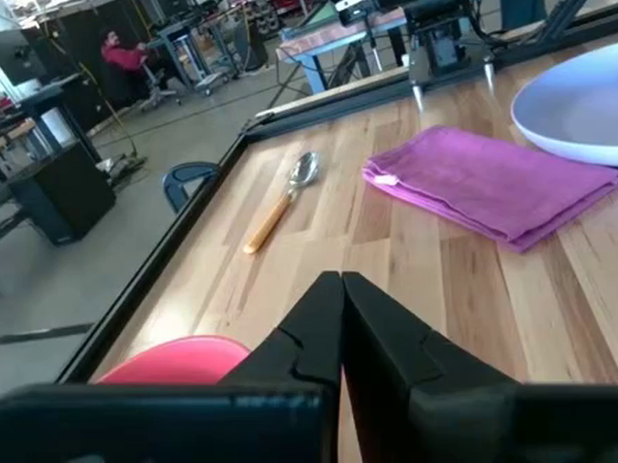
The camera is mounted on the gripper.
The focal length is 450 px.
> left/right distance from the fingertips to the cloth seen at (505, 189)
right by 6.5 in
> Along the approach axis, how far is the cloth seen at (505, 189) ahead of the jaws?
11.3 in
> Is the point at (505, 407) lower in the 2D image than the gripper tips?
yes
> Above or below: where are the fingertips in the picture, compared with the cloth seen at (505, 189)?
below
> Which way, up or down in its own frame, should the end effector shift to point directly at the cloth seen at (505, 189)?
down
